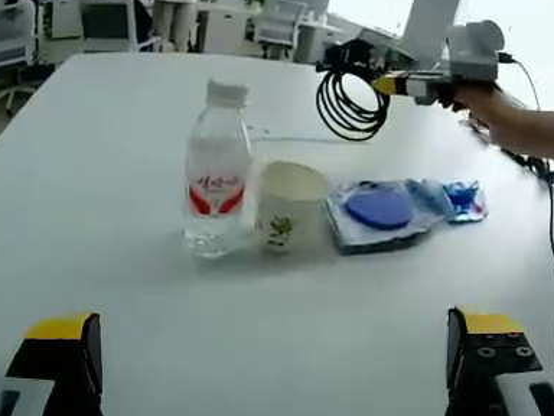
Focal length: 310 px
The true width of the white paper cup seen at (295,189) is 66 millimeters.
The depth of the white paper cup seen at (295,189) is 306 millimeters.
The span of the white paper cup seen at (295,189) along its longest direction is 95 millimeters.
